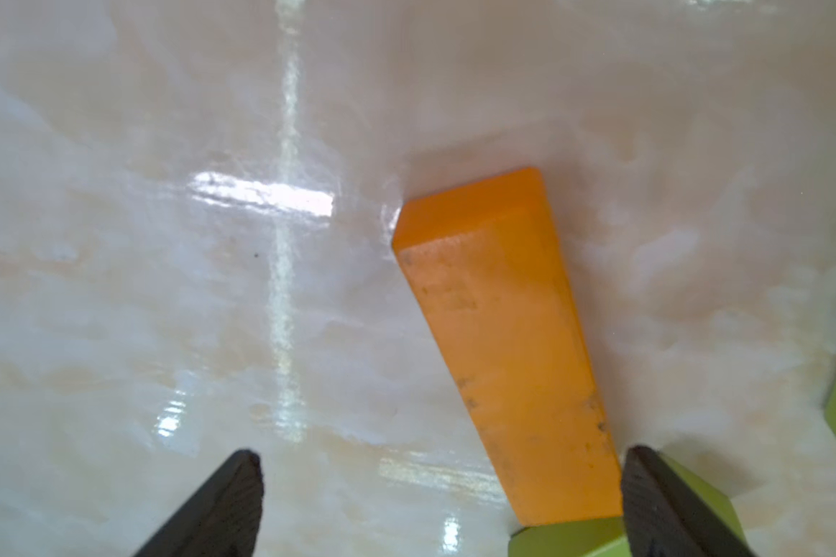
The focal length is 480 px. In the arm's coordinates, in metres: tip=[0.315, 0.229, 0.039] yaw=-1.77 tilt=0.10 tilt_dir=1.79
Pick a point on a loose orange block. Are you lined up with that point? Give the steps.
Loose orange block: pixel (506, 340)
Where the gripper would land: (446, 359)
Offset right in the picture ≈ 0.013 m
Offset up in the picture ≈ 0.024 m
Picture right, in the arm's axes = (cos(yaw), sin(yaw)) = (cos(-1.77), sin(-1.77)) = (-0.198, -0.980)
Picture up, in the arm's axes = (-sin(yaw), cos(yaw)) = (0.980, -0.198)
Move = offset right × picture right + offset up × picture up = 0.013 × (-0.198, -0.980) + 0.024 × (0.980, -0.198) = (0.021, -0.017) m
New position = tip + move = (0.315, 0.229) + (0.021, -0.017) = (0.336, 0.212) m
Distance to move = √(0.021² + (-0.017)²) = 0.027 m
Lined up (within 0.02 m)? 0.027 ≥ 0.02, so no
